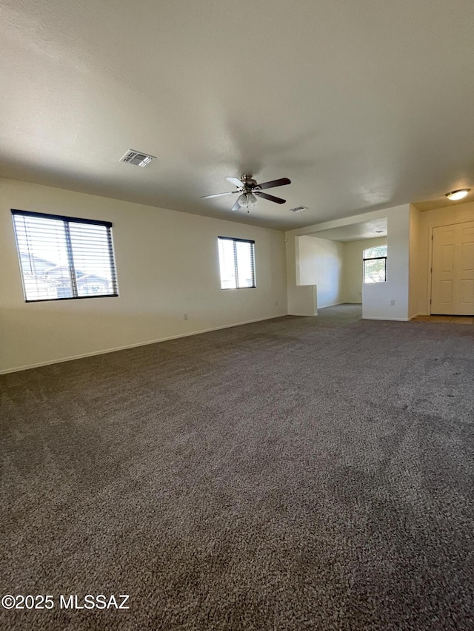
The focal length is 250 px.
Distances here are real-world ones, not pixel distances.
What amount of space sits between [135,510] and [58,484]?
54 centimetres

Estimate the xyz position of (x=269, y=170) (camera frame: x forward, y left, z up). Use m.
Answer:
(3.52, -0.46, 2.02)

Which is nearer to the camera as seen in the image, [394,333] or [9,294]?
[9,294]

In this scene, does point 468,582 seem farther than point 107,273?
No

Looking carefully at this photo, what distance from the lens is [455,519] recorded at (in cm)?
106

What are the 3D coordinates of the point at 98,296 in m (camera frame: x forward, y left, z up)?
(4.25, 2.33, 0.32)

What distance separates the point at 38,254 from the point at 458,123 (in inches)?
212

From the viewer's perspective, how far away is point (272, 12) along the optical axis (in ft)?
4.88

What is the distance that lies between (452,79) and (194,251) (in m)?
4.41

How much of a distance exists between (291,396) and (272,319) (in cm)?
485

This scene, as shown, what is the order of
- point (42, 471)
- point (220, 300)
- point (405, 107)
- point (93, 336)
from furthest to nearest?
1. point (220, 300)
2. point (93, 336)
3. point (405, 107)
4. point (42, 471)

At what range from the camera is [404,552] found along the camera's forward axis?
94cm

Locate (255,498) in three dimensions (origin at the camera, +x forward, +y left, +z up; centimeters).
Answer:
(123, -9, -89)

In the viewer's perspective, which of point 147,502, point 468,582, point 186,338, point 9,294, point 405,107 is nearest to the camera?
point 468,582

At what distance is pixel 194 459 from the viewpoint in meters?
1.54

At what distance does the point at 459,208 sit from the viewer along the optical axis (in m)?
5.72

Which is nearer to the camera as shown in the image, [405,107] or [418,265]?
[405,107]

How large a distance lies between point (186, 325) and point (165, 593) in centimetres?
476

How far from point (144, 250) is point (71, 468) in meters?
3.93

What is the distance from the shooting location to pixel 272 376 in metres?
2.83

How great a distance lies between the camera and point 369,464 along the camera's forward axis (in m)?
1.41

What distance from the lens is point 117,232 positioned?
440 cm

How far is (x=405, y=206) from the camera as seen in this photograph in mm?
5488
